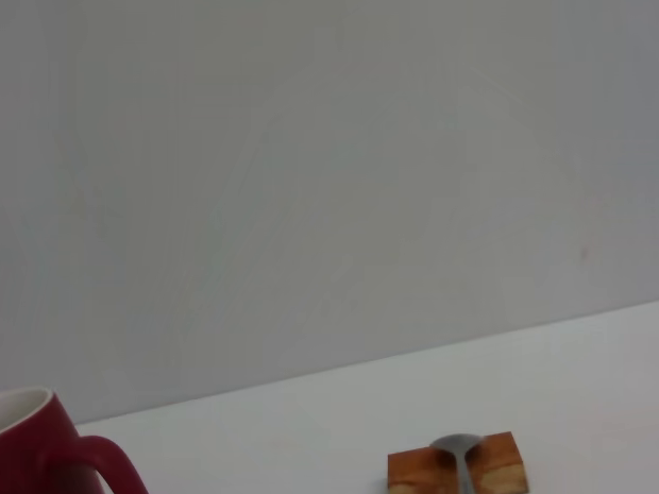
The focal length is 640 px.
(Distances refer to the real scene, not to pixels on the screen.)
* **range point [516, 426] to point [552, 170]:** 7.8 in
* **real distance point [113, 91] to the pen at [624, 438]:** Not in the image
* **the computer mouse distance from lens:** Computer mouse not found
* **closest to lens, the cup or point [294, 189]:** The cup
